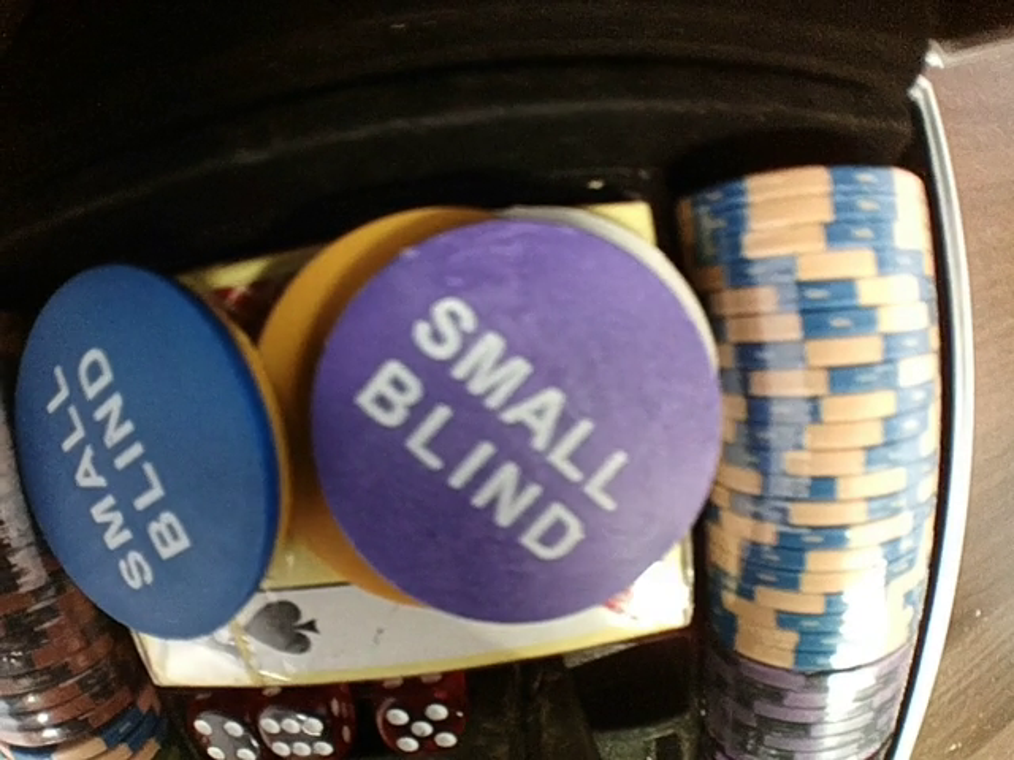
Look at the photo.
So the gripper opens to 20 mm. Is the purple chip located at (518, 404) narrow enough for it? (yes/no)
no

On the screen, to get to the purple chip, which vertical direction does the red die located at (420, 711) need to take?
up

